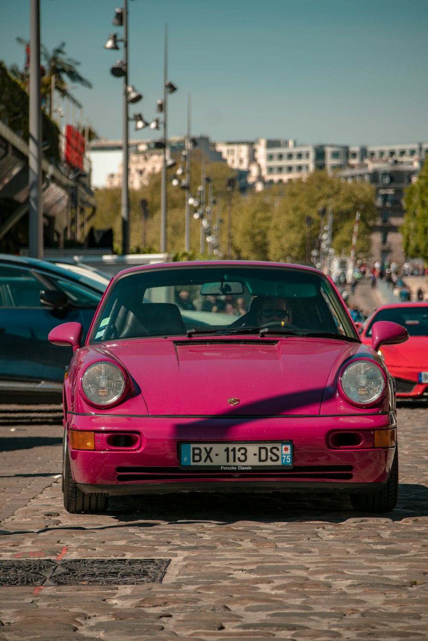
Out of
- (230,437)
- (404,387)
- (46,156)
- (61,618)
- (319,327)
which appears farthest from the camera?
(46,156)

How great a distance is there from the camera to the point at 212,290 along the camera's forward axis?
6504 mm

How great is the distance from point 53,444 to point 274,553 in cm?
505

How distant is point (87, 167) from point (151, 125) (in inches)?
1643

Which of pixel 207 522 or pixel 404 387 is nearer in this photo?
pixel 207 522

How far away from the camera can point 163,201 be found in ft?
147

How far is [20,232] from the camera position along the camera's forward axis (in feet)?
174

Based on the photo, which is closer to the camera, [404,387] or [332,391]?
[332,391]

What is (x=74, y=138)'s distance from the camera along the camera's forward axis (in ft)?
213

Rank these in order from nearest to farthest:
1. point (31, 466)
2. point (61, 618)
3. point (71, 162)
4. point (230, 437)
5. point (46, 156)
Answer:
point (61, 618), point (230, 437), point (31, 466), point (46, 156), point (71, 162)

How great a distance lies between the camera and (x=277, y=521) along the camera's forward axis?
564cm

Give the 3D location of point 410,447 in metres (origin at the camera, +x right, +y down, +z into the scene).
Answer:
(1.77, 1.15, 9.46)

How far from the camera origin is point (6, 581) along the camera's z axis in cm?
429

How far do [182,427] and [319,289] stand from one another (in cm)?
163

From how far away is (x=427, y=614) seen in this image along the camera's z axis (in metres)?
3.72

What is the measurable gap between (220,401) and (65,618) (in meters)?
1.89

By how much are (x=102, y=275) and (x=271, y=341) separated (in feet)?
33.8

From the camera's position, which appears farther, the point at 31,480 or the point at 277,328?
the point at 31,480

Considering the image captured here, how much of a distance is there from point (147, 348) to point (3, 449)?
3783 mm

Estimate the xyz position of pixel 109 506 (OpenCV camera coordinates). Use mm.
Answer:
(-621, 1106, 6230)

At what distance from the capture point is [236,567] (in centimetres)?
452

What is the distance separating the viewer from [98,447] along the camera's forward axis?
17.8 ft

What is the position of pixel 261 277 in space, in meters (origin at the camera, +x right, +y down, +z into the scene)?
(0.30, -0.27, 6.55)
